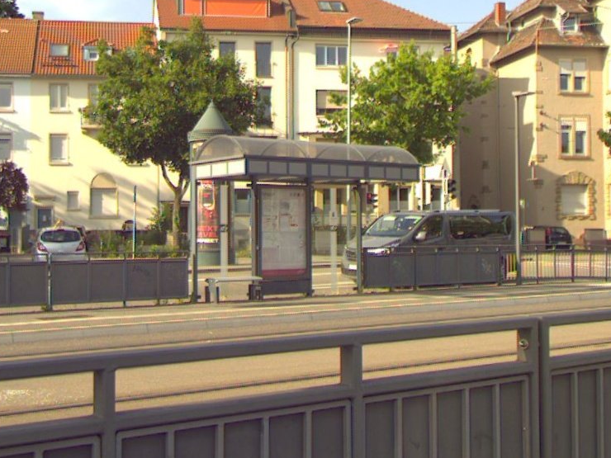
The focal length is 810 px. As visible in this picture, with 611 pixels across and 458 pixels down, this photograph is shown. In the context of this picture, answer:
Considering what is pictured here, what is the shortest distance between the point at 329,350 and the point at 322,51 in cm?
4237

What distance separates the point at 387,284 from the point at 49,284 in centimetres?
788

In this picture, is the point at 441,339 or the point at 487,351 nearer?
the point at 487,351

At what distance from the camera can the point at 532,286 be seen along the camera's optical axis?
17.3 meters

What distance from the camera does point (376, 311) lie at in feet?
46.5

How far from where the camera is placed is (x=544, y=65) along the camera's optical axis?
177 ft

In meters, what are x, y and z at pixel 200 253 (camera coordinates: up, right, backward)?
(-0.81, -3.53, -26.99)

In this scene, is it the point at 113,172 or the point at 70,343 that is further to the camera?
the point at 113,172

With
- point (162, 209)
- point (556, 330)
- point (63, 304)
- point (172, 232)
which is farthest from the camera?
point (162, 209)

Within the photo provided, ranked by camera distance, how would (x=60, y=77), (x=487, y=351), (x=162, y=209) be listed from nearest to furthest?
(x=487, y=351) < (x=162, y=209) < (x=60, y=77)

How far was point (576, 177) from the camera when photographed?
54806 mm

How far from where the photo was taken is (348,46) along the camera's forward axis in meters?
50.8

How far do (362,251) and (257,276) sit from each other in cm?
289

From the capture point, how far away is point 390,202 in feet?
163

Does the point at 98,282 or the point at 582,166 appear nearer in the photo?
the point at 98,282

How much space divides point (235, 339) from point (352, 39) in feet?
139

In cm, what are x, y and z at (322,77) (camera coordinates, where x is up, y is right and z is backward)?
(894, 93, -5029)

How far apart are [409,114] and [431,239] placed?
2198cm

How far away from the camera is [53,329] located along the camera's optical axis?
10.7m

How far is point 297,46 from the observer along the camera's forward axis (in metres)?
49.9

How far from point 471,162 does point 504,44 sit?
8.14m

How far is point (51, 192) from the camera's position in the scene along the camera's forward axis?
46.4 meters

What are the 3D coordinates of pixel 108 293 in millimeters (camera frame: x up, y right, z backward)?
(-1123, -3545, -14339)
